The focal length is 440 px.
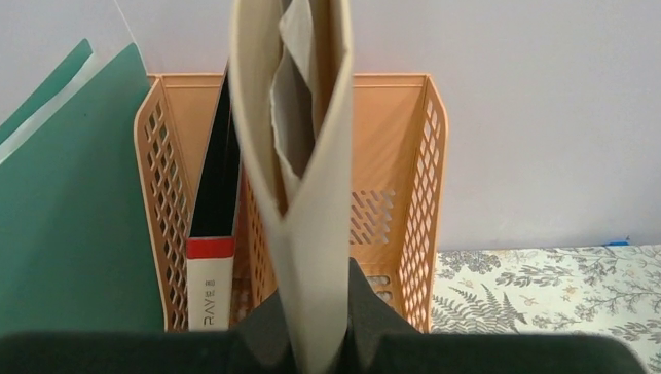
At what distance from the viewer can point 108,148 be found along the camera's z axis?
324 millimetres

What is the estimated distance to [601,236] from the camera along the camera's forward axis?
60.8cm

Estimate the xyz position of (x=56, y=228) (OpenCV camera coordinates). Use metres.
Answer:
(-0.168, 0.026, 0.271)

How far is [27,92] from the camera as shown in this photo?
419 millimetres

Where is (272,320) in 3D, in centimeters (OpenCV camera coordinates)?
(-1.2, 2.7, 8.8)

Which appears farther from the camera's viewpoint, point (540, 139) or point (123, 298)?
point (540, 139)

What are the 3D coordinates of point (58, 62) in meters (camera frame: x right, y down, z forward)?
(-0.244, -0.112, 0.401)

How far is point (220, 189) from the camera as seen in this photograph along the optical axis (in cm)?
22.2

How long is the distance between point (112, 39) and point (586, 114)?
47.7 cm

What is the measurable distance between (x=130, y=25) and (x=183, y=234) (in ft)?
0.65

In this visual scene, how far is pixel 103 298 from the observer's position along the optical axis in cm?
32.2

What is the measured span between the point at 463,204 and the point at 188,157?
12.94 inches

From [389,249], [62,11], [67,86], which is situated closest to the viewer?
[67,86]

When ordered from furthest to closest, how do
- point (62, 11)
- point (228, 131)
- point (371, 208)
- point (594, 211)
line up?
point (594, 211), point (371, 208), point (62, 11), point (228, 131)

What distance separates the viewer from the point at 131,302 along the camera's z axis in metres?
0.36

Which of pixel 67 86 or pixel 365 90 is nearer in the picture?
pixel 67 86

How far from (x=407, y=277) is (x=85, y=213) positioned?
317mm

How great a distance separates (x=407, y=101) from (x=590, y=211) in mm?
336

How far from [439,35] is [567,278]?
0.37 m

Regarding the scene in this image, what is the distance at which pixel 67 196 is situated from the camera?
282mm

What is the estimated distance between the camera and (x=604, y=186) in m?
0.55

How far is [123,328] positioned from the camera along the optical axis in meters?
0.35

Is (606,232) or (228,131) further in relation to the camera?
(606,232)
